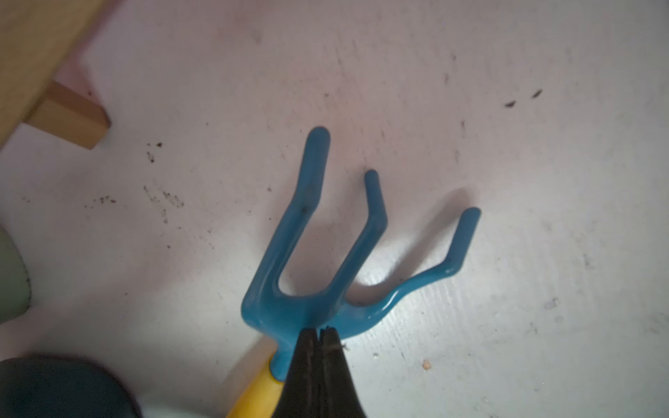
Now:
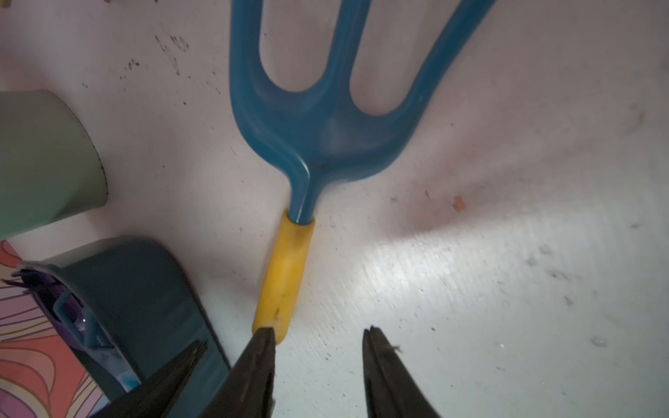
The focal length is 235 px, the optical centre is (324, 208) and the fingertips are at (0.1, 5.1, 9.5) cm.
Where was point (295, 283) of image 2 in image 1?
out of view
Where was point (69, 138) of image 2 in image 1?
out of view
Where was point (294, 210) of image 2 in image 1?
[276, 368]
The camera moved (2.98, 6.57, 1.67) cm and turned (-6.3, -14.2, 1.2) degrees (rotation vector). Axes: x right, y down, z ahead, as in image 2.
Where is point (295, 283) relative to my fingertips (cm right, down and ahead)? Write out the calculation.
In image 1: out of view, so can't triangulate
Depth by eye ≈ 13.9 cm
Right of the camera ≈ -1.7 cm
Down from the camera ≈ 4.1 cm
From the fingertips = (right, down, depth) - fingertips = (-1.7, 4.1, 13.9) - (0.1, 5.1, 9.5) = (-1.8, -1.0, 4.4) cm
Would closing now pinch that exact spot? no
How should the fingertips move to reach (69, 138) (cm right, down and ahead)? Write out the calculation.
In image 1: out of view, so can't triangulate
Depth by eye ≈ 19.2 cm
Right of the camera ≈ -21.0 cm
Down from the camera ≈ -5.4 cm
From the fingertips = (right, down, depth) - fingertips = (-21.0, -5.4, 19.2) - (0.1, 5.1, 9.5) = (-21.1, -10.5, 9.7) cm
Would closing now pinch that exact spot? no
